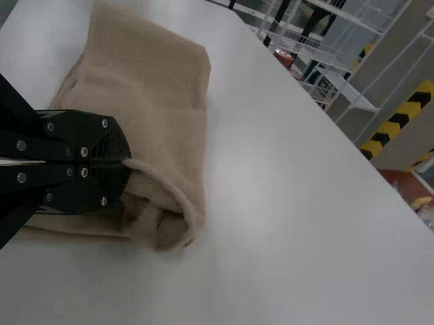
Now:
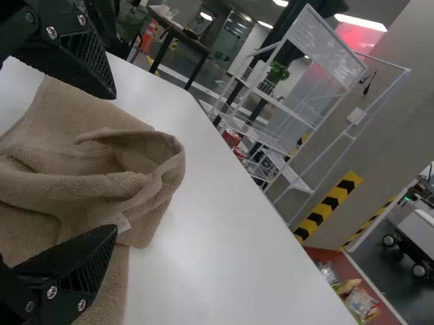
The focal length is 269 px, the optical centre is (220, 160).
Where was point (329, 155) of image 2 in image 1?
[400, 65]
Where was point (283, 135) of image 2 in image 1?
[343, 48]
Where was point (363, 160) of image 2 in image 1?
out of view
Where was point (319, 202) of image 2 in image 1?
[385, 120]
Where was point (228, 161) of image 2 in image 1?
[282, 80]
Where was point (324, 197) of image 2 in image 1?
[391, 114]
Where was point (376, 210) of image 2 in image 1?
out of view
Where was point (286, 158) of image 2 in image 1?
[346, 74]
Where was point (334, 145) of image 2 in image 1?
[407, 51]
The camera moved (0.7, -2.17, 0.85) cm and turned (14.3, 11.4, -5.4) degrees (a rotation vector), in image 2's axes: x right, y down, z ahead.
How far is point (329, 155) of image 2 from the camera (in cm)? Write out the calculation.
Match in image 1: (400, 65)
Lens distortion: small
Corrected for the turn = (400, 65) rotated by (-14.3, -11.4, 5.4) degrees = (329, 154)
Shift in y = 154 − 155 = -1 px, too small to triangulate
Depth ≈ 229.6 cm
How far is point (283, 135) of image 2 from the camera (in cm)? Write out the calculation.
Match in image 1: (343, 48)
Lens distortion: small
Corrected for the turn = (343, 48) rotated by (-14.3, -11.4, 5.4) degrees = (283, 133)
Shift in y = 133 − 135 = -2 px, too small to triangulate
Depth ≈ 263.7 cm
